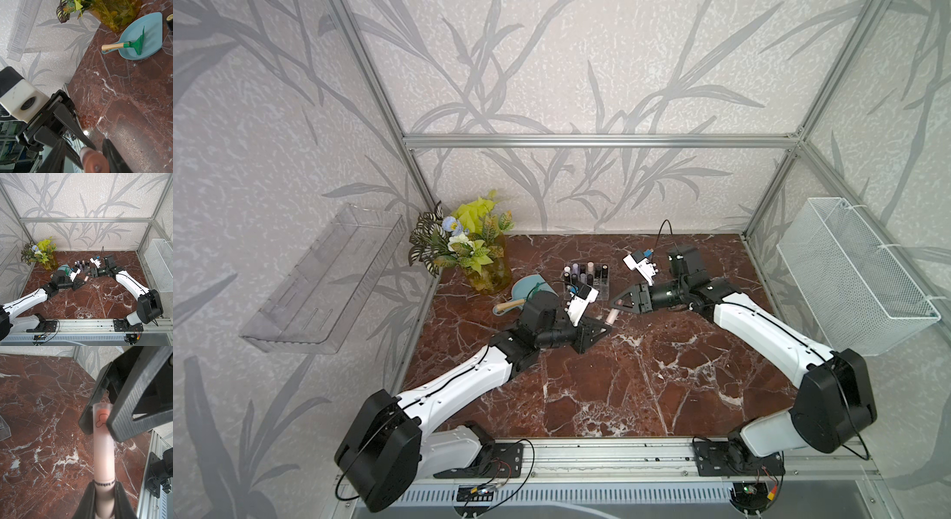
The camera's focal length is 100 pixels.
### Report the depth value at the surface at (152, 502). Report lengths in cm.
roughly 32 cm

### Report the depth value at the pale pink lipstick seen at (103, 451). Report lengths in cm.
roughly 8 cm

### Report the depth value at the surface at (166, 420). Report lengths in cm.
roughly 6 cm

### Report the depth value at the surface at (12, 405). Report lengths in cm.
roughly 33 cm

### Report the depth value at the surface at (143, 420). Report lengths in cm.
roughly 6 cm

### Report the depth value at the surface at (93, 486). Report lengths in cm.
roughly 9 cm

